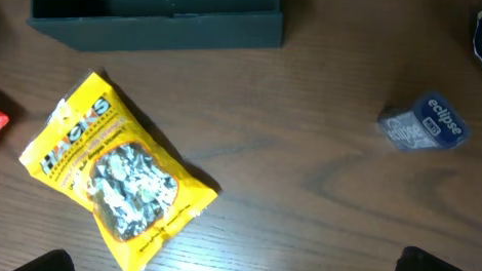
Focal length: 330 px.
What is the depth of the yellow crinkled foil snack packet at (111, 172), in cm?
31.6
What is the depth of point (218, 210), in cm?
31.6
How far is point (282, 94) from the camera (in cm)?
31.0
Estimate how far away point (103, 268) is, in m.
0.33
